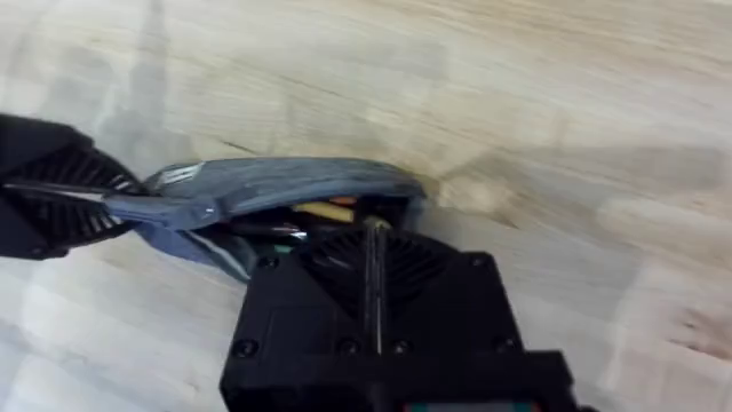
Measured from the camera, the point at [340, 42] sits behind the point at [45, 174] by 7.7 cm.
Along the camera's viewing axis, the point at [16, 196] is 24.9 cm out.
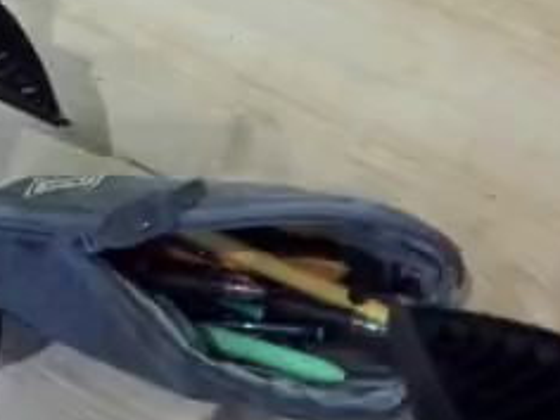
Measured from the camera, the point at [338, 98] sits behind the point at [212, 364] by 8.3 cm.
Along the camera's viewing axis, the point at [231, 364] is 37.3 cm out.
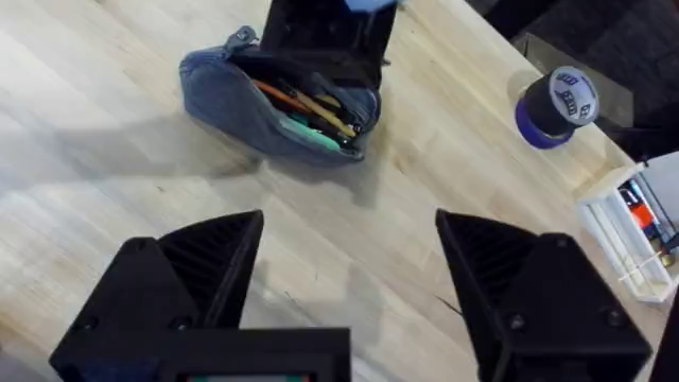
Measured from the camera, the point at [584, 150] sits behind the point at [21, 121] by 24.5 cm.
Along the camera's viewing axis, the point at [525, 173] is 59.9 cm out.
